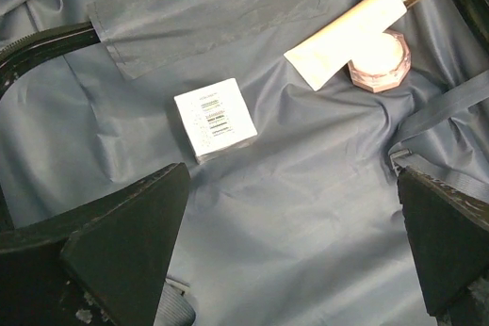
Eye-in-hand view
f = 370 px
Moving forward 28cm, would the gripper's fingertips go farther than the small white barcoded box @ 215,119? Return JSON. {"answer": true}
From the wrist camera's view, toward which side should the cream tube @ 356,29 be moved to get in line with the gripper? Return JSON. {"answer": "left"}
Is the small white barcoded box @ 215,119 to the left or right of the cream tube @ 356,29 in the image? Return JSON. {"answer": "left"}
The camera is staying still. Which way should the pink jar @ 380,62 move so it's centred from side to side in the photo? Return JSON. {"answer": "left"}
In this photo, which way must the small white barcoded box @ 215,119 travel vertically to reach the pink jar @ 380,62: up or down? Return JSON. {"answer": "up"}
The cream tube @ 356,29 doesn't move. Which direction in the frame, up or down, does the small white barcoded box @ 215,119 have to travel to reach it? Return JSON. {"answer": "up"}
